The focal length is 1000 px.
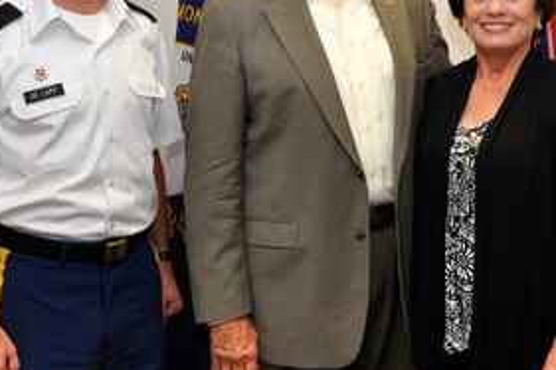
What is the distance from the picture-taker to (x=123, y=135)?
2190 mm

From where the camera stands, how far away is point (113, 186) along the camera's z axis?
2171 mm

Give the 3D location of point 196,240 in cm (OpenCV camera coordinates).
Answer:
(-16, 11, 210)

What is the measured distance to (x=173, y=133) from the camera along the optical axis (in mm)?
2418

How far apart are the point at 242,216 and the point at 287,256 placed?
13 cm

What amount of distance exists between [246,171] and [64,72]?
43 cm

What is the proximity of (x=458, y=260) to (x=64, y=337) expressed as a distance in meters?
0.82

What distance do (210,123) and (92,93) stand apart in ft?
0.89

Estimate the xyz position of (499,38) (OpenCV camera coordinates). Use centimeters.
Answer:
(45, -30, 201)

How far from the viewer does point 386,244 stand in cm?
215

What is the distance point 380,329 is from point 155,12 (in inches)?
79.3

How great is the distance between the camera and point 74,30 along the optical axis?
218 cm

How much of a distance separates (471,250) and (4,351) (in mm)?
957

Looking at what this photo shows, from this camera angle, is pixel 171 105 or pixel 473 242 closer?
pixel 473 242

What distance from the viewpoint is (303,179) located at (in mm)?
2084

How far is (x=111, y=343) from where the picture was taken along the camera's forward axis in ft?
7.11

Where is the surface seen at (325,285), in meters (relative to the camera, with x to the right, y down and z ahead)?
(0.10, 0.21, 2.10)

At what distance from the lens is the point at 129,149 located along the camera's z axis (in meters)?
2.20

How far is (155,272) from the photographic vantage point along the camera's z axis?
2308 mm
